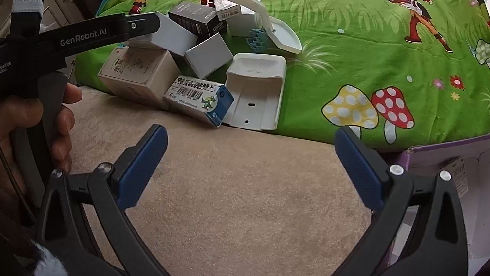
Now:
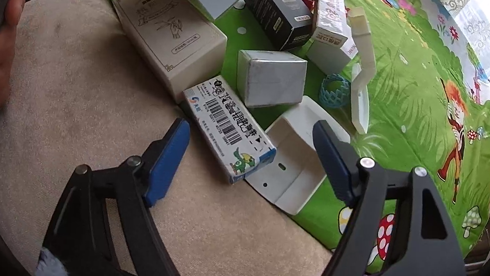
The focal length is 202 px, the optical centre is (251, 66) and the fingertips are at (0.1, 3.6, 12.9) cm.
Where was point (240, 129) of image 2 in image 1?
[200, 89]
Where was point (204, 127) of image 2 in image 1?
[181, 102]
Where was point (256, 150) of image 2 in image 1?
[212, 92]
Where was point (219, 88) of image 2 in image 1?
[181, 80]
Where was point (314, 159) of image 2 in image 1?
[270, 85]
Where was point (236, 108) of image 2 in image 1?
[194, 82]
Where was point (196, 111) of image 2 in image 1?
[174, 98]
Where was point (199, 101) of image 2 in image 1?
[174, 93]
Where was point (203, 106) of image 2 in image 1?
[176, 94]
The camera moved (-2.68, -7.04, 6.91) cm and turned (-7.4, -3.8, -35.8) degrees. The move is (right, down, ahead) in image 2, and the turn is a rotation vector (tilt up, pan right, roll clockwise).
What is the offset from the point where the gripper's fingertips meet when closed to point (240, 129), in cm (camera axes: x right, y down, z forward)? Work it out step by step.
Same point in image 1: (200, 89)
Lens distortion: small
Corrected for the turn = (200, 89) rotated by (7.4, 3.8, 35.8) degrees = (217, 35)
Parallax in y = 35 - 129 = -94 px
Pixels from centre = 35 - 66 = -31 px
Depth = (focal length * move down - pixels from centre * move ahead) / parallax = (202 * (-7.04) - (-31) * 6.91) / (-94) = (-1422.08 - (-214.21)) / (-94) = -1207.87 / (-94) = 12.8 cm
Right of the camera ≈ -0.7 cm
Down from the camera ≈ 4.2 cm
From the fingertips = (right, down, depth) - fingertips = (-0.7, 4.2, 12.8) - (0.1, 3.6, 12.9) = (-0.8, 0.6, -0.1) cm
Is that point where the fingertips would close? yes
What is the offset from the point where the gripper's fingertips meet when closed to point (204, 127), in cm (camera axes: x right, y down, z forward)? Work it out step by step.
Same point in image 1: (181, 102)
Lens distortion: small
Corrected for the turn = (181, 102) rotated by (7.4, 3.8, 35.8) degrees = (195, 34)
Parallax in y = 34 - 127 = -93 px
Pixels from centre = 34 - 66 = -32 px
Depth = (focal length * move down - pixels from centre * move ahead) / parallax = (202 * (-7.04) - (-32) * 6.91) / (-93) = (-1422.08 - (-221.12)) / (-93) = -1200.96 / (-93) = 12.9 cm
Right of the camera ≈ -3.2 cm
Down from the camera ≈ 4.1 cm
From the fingertips = (right, down, depth) - fingertips = (-3.2, 4.1, 12.9) - (0.1, 3.6, 12.9) = (-3.3, 0.5, 0.0) cm
Is that point where the fingertips would close? maybe
